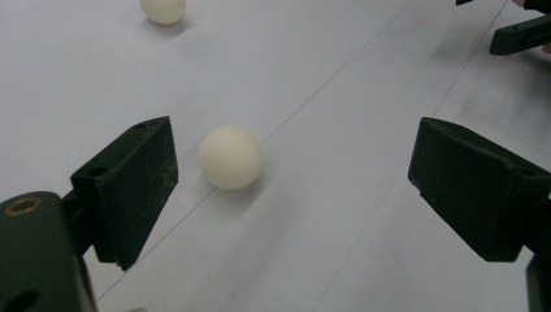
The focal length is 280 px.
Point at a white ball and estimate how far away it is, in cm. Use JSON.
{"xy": [230, 150], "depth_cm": 16.0}
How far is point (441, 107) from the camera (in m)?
0.257
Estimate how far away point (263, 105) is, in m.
0.229
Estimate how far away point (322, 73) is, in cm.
25.9
